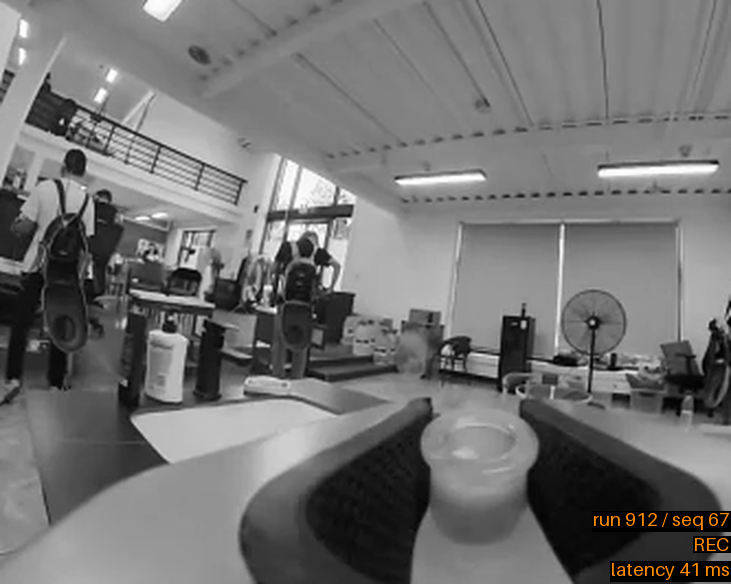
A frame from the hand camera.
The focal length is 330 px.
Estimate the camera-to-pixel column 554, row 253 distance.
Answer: 4.63 metres.
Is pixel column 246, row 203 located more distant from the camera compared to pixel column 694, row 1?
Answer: Yes.
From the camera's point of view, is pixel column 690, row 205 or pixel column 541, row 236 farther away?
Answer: Pixel column 541, row 236.
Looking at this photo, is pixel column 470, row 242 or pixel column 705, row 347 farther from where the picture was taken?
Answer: Pixel column 470, row 242.
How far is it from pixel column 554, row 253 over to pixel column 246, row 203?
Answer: 6.17 metres.
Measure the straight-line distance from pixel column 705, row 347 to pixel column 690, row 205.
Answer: 2.13 metres.
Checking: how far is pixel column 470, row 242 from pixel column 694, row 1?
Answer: 4.82 metres.
